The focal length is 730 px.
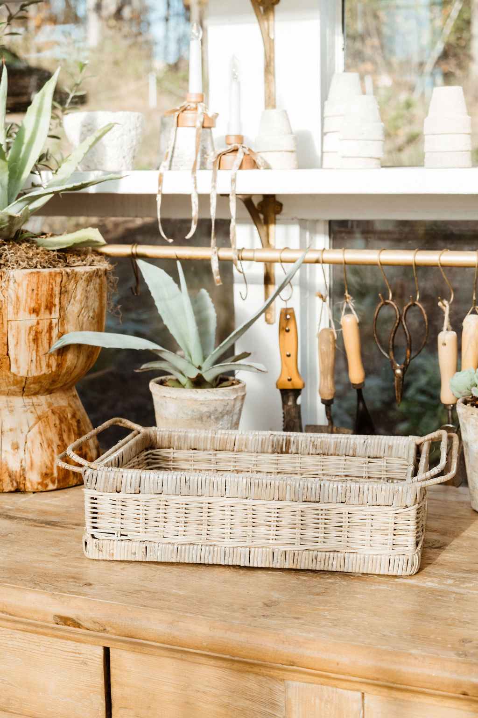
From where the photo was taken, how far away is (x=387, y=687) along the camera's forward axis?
67 cm

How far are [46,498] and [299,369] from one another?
1.74ft

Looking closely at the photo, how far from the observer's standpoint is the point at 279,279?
1346 millimetres

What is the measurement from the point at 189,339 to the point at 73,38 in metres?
0.83

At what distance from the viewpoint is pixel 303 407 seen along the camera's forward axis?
142cm

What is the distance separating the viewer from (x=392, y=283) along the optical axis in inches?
54.9

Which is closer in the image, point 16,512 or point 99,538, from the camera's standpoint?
point 99,538

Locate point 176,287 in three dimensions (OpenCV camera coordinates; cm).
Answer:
(-10, -11, 116)

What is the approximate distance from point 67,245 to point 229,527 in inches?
21.0

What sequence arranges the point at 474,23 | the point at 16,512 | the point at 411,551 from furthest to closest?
the point at 474,23
the point at 16,512
the point at 411,551

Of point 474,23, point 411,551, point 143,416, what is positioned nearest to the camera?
point 411,551

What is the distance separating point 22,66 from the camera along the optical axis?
1592mm

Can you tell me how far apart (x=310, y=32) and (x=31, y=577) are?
995mm

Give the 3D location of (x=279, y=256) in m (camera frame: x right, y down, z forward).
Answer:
(0.07, -0.16, 1.18)

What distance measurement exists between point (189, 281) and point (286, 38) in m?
0.52

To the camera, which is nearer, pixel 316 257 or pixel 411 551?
pixel 411 551

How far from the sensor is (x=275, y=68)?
1304mm

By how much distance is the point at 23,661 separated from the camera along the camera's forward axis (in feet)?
2.67

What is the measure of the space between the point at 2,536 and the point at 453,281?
2.91 ft

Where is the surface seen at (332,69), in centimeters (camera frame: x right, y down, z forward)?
(17, -53, 134)

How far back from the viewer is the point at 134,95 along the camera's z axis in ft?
5.10

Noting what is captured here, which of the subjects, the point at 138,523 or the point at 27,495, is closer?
the point at 138,523

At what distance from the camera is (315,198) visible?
133 cm
